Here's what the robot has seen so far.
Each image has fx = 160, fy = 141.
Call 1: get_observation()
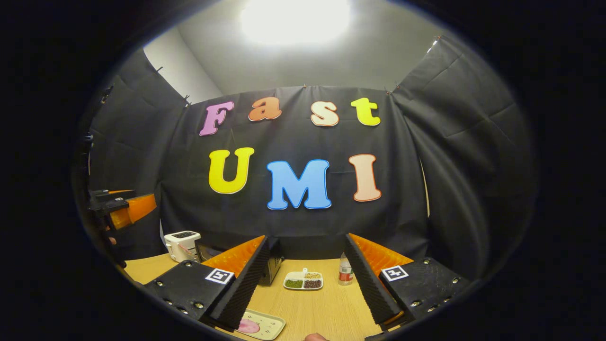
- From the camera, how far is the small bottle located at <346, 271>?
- 0.423 m.
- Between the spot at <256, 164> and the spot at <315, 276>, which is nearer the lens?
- The spot at <315, 276>.
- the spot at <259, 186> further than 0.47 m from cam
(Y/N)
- Y.
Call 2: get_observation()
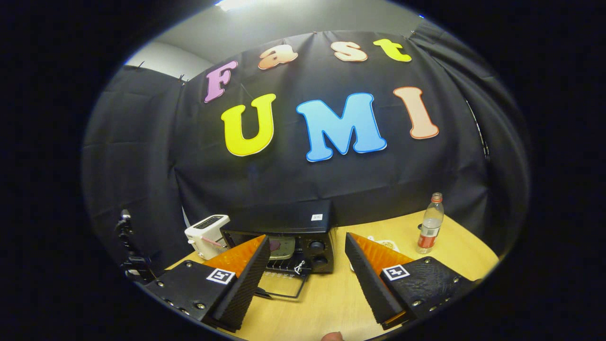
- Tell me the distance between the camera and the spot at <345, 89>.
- 0.542 m.
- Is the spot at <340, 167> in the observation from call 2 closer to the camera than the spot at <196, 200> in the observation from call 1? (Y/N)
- Y.
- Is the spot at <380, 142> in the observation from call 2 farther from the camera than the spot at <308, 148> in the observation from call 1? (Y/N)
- N.
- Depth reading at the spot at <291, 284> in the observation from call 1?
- 0.436 m.
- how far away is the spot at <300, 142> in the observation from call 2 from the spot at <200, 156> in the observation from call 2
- 0.604 m.
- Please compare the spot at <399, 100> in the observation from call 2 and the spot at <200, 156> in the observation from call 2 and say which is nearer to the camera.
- The spot at <399, 100> in the observation from call 2.
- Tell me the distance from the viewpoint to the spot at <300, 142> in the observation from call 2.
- 0.614 m.
